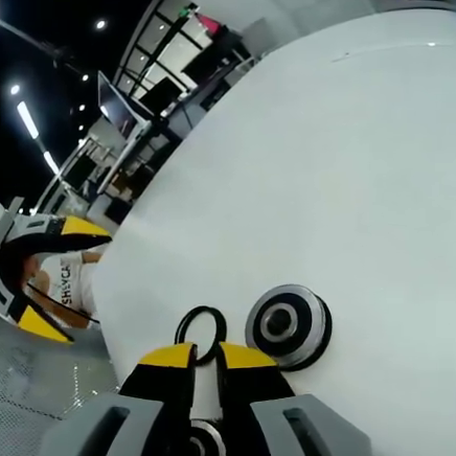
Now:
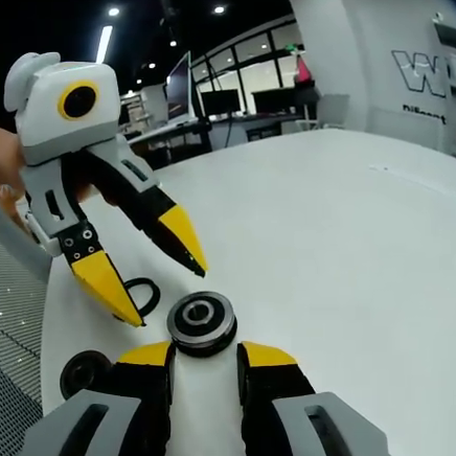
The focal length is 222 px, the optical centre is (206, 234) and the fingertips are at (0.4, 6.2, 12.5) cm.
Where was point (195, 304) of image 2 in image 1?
[270, 314]
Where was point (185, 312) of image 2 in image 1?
[263, 328]
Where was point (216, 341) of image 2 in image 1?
[316, 347]
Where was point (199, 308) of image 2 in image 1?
[276, 316]
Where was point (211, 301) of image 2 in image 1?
[287, 300]
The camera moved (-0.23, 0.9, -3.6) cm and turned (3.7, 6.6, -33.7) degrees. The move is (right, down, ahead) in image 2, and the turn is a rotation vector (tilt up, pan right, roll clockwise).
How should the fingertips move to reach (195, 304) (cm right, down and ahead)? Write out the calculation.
Same point in image 1: (270, 314)
Lens distortion: too large to triangulate
Estimated depth ≈ 13.6 cm
Right of the camera ≈ -0.7 cm
Down from the camera ≈ 4.5 cm
Offset = (right, down, depth) - fingertips = (-0.7, 4.5, 13.6) - (0.4, 6.2, 12.5) = (-1.1, -1.7, 1.1) cm
Between the fingers? maybe
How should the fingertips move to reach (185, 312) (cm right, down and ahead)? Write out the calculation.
Same point in image 1: (263, 328)
Lens distortion: too large to triangulate
Estimated depth ≈ 13.2 cm
Right of the camera ≈ -1.3 cm
Down from the camera ≈ 4.8 cm
Offset = (right, down, depth) - fingertips = (-1.3, 4.8, 13.2) - (0.4, 6.2, 12.5) = (-1.7, -1.4, 0.7) cm
Between the fingers? maybe
